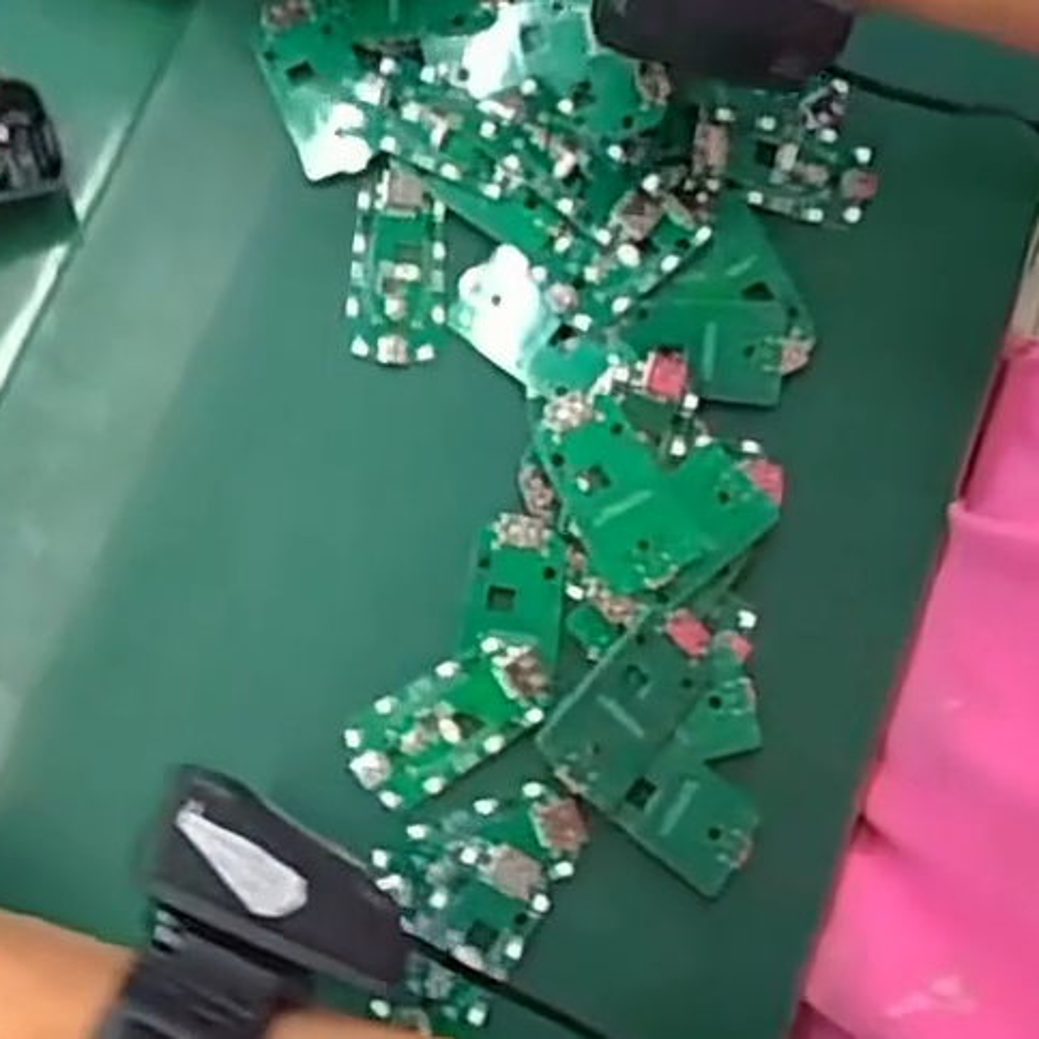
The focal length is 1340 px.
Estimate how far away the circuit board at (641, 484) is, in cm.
41.8
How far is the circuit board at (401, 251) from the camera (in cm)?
43.7
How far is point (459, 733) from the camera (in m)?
0.40
